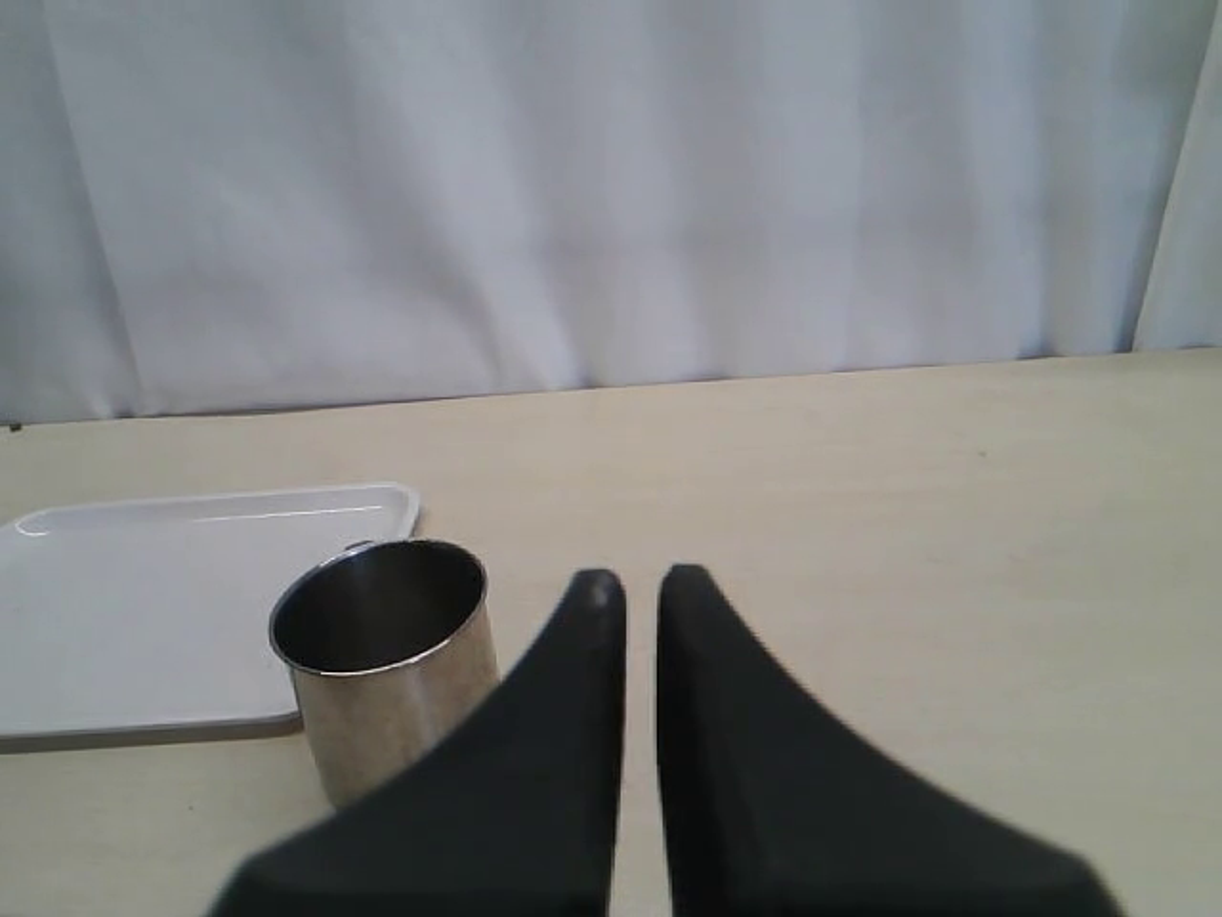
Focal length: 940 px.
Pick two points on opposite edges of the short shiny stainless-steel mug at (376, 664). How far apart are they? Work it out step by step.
Physical size: about 7.2 cm
Opposite edges: (297, 694), (487, 624)
Apparent size = sqrt((487 - 297)^2 + (694 - 624)^2) = 202 px
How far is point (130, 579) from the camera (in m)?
0.537
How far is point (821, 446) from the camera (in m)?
0.607
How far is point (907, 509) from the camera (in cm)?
53.1
